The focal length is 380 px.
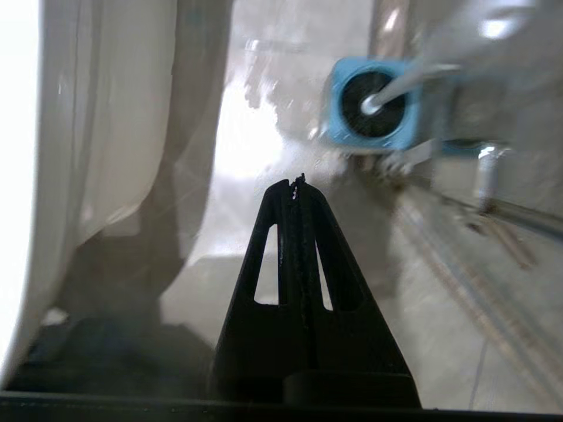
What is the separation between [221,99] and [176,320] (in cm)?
39.0

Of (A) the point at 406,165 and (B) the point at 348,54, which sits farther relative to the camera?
(B) the point at 348,54

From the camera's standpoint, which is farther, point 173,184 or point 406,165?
point 173,184

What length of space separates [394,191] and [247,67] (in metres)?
0.30

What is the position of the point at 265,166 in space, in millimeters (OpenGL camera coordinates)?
(-27, 73, -616)

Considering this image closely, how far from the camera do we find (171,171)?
61.8 cm

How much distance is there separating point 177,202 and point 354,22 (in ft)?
1.31

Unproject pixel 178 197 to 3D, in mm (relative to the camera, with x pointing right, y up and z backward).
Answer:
(-175, 24, -625)

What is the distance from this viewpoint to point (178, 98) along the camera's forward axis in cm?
59.9

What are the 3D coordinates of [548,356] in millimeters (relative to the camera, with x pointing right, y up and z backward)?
(432, -237, -636)

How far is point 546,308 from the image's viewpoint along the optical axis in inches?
24.54

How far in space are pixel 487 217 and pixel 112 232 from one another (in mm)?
564

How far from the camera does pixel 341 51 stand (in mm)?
588

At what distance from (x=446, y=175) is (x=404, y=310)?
34.0 cm

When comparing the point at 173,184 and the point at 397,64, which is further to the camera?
the point at 173,184

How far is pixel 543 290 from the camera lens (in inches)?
24.50

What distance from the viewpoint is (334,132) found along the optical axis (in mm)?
446

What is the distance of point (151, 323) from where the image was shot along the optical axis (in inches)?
25.94

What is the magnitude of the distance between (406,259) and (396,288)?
0.168ft

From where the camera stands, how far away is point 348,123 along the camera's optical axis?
0.45 metres

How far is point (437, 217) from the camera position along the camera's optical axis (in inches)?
23.51
